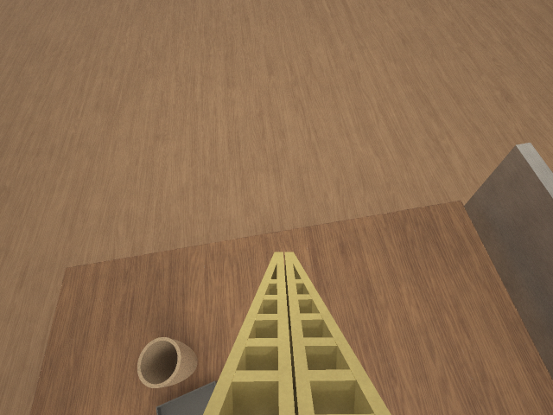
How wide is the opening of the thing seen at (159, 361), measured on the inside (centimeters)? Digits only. 5
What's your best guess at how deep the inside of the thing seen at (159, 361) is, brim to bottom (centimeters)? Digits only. 8
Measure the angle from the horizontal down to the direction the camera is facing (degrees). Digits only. 60
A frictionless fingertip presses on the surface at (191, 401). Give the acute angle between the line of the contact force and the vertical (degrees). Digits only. 0
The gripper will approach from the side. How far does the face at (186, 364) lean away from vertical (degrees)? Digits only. 3
